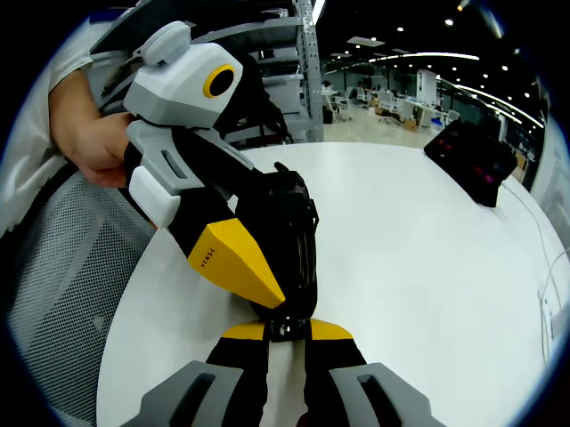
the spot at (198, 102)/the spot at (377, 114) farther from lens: The spot at (377, 114).
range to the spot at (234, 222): 9 cm.
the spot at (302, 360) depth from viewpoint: 11 cm.
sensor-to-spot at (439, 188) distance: 24 cm.
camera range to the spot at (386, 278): 15 cm.
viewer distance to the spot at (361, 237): 19 cm.
